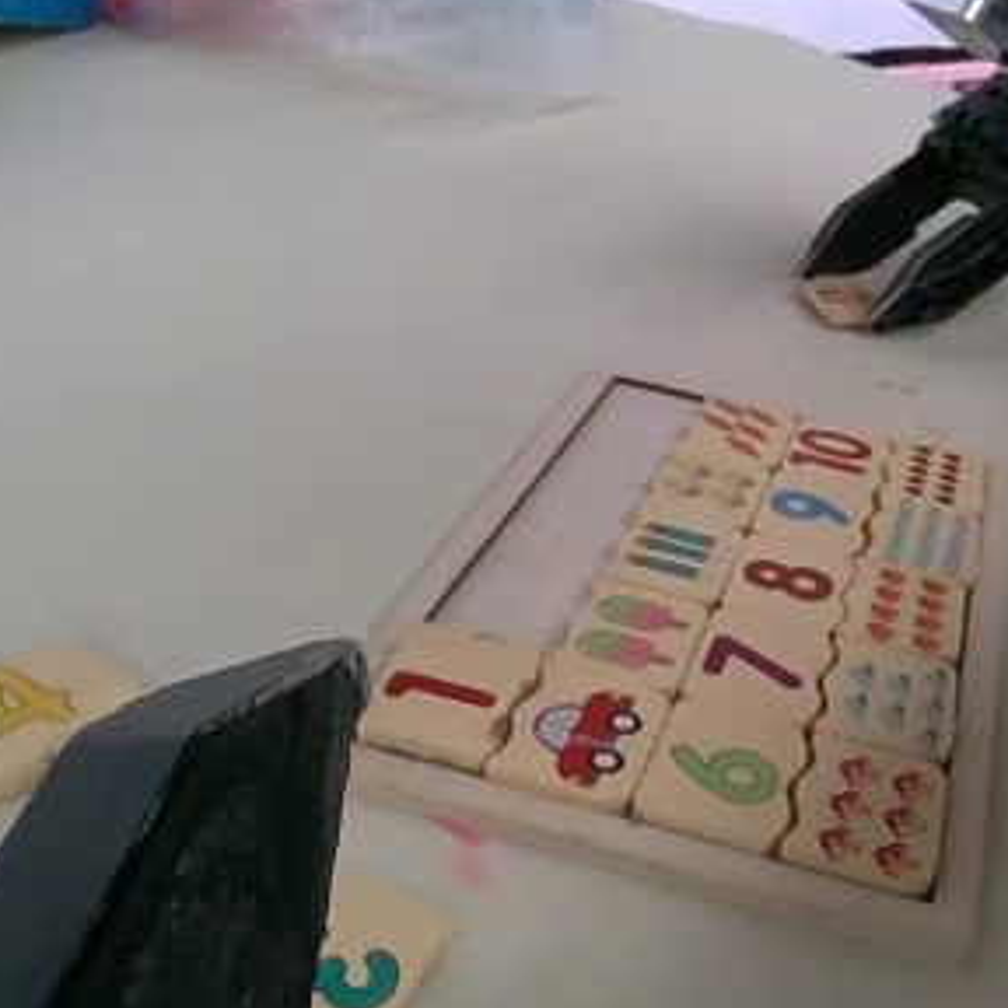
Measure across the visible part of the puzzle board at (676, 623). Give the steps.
Physical span ≈ 12.8 cm
Edges: (433, 554), (992, 714)
Span in pixels = √((992 − 433)² + (714 − 554)²) = 581 px
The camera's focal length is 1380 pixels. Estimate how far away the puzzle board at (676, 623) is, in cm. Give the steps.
Depth = focal length × physical span ÷ span in pixels = 1380 × 12.8 ÷ 581 = 30.4 cm
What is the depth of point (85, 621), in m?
0.272
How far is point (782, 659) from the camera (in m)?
0.295
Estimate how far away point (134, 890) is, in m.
0.064
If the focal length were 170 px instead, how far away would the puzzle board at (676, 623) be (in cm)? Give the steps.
Depth = focal length × physical span ÷ span in pixels = 170 × 12.8 ÷ 581 = 3.7 cm
